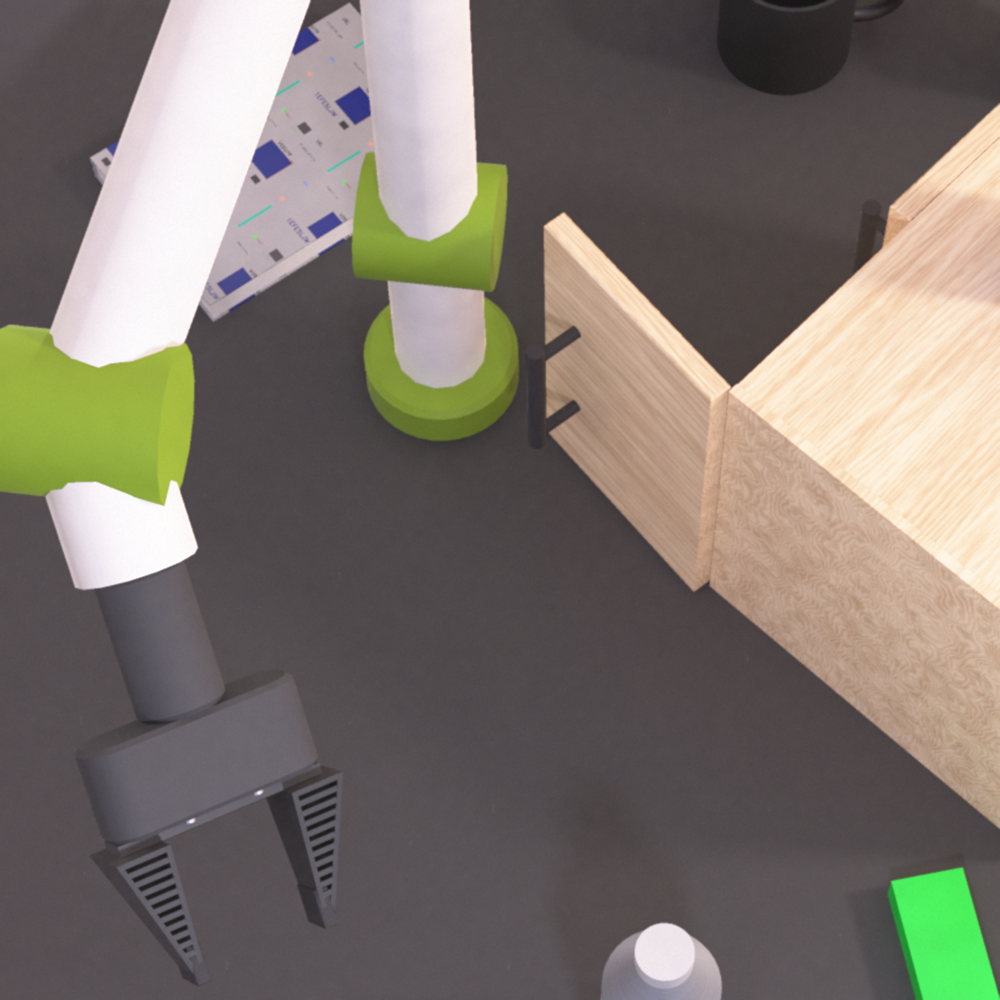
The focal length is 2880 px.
Is it the case that the spot at pixel (450, 573) lies farther from the camera than the spot at pixel (85, 416)? Format: JSON
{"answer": true}

Tell me the distance from the camera to the spot at pixel (873, 652). I need it in feet. No need to be exact. Format: JSON
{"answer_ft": 5}

How far is the spot at pixel (319, 306) to the spot at pixel (85, 416), in feet? No need to be exact. Format: JSON
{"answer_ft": 2}

Camera distance of the spot at pixel (276, 406), in feet? No need to be exact. Format: JSON
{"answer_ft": 6}

depth of the spot at pixel (310, 629)
I need it in feet. No need to be exact. Format: JSON
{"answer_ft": 6}

How much distance lies between the spot at pixel (873, 652) and the spot at pixel (450, 573), point to point, in feet? No need to be exact. Format: JSON
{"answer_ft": 1}

